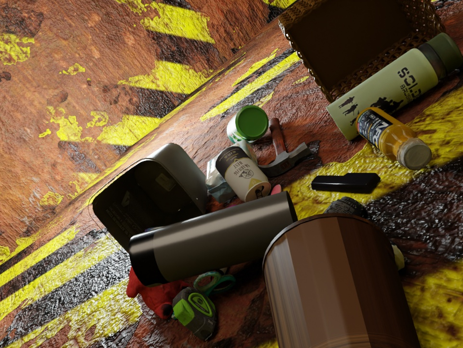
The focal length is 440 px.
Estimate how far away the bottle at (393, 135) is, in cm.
66.0
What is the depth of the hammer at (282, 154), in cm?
100.3
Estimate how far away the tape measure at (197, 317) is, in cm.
61.7
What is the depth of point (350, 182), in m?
0.681
